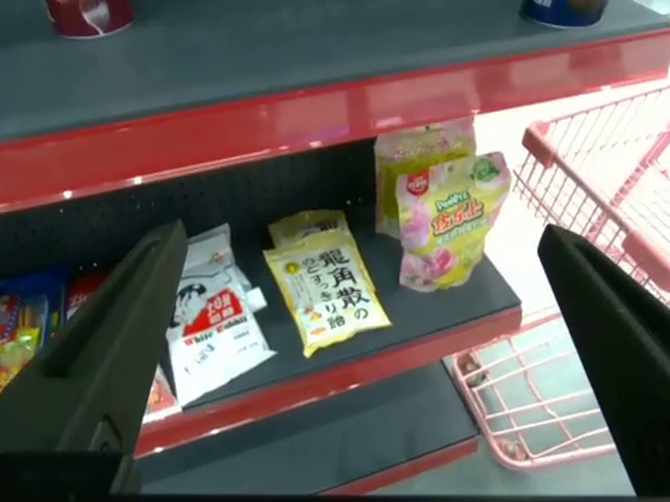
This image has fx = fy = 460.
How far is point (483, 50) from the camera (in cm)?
33.5
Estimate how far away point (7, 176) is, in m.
0.276
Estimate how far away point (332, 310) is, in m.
0.655
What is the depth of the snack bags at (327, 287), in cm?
69.3
